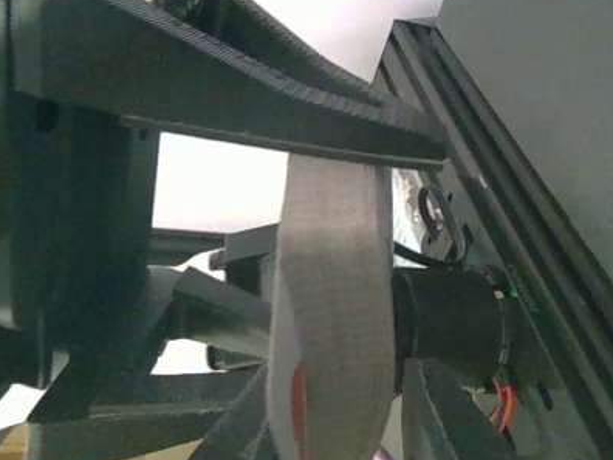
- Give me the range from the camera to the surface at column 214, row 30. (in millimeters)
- The surface at column 214, row 30 sits about 133 mm away.
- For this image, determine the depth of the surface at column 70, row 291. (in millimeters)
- Maybe 136 mm.
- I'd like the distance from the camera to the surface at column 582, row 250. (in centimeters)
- The surface at column 582, row 250 sits about 28.4 cm away.
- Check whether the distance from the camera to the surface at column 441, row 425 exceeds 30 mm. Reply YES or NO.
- YES
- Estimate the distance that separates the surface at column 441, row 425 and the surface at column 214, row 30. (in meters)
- It's about 0.099 m.
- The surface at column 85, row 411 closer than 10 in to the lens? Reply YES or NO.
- YES
